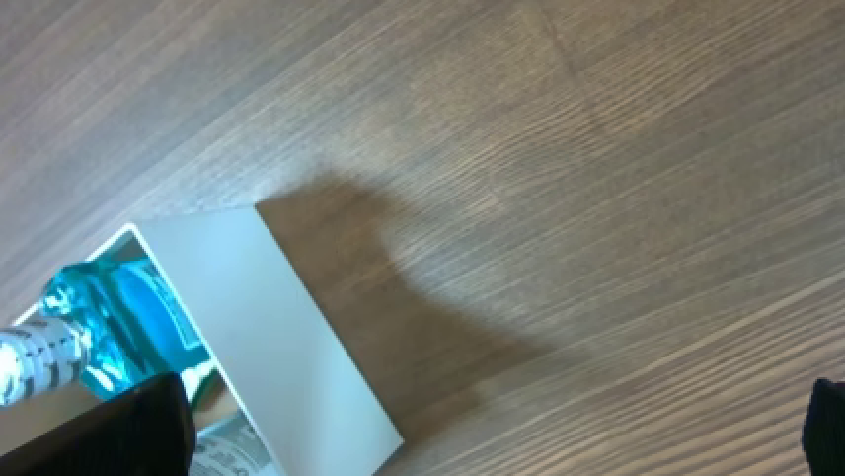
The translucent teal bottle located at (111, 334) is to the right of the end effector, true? Nope
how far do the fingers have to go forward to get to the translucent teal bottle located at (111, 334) ~6.7 inches
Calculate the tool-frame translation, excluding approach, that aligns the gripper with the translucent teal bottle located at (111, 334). Left: 7.6 inches, down: 5.0 inches
